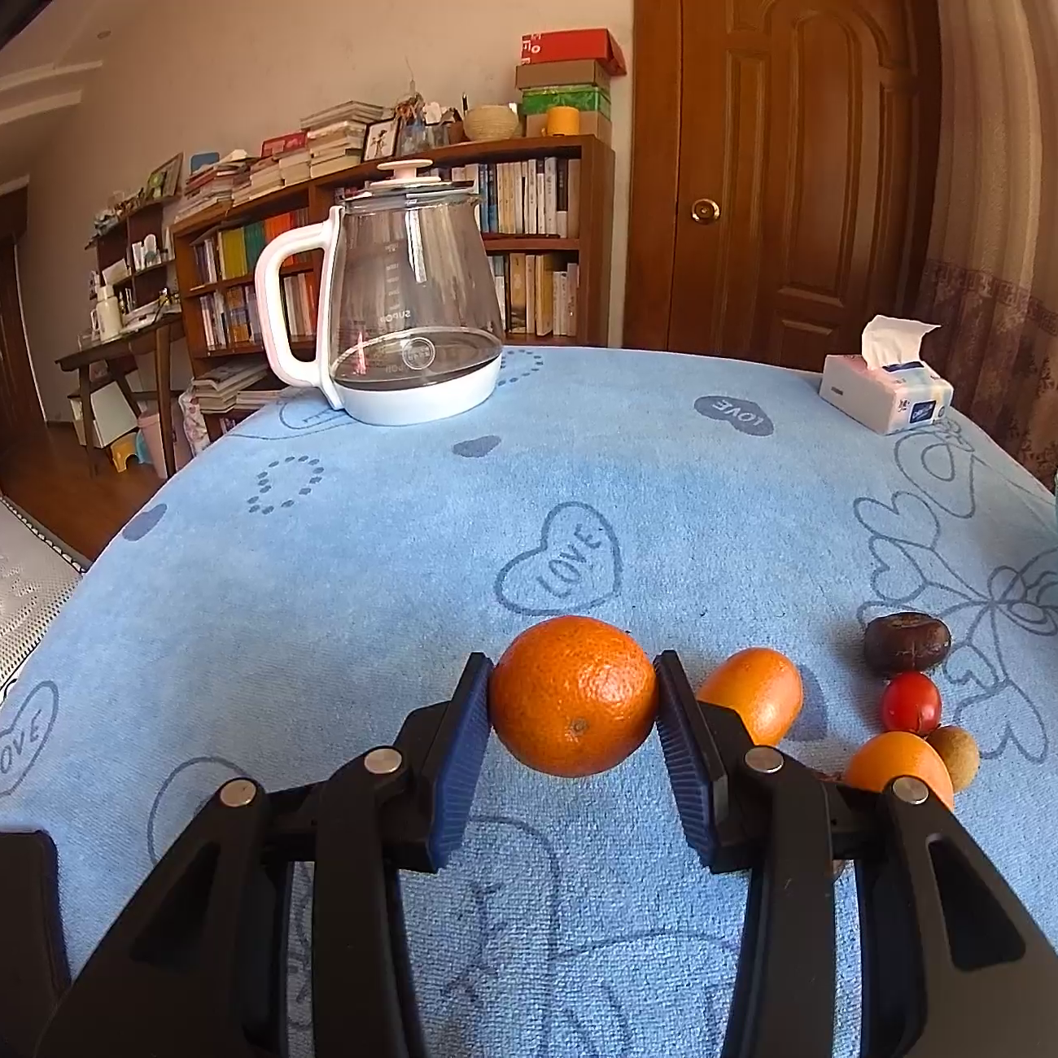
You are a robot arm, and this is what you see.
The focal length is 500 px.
Q1. Assuming grippers parked at each side edge of the image and the closer one picks things up, will the right gripper pick up the dark brown round fruit at 905,640?
A1. yes

Q2. Suppose a calibration error shifted a marker from the orange at 575,696 to the red tomato at 910,703. In which direction is the shift, right or left?
A2. right

Q3. Someone behind the camera is looking at the orange at 575,696. Which way should they turn their head to see the dark brown round fruit at 905,640, right or left?
A3. right

Q4. If I tell someone to run a cable straight from the camera to one object, which needs more cable, the orange at 575,696 or the dark brown round fruit at 905,640?
A4. the dark brown round fruit

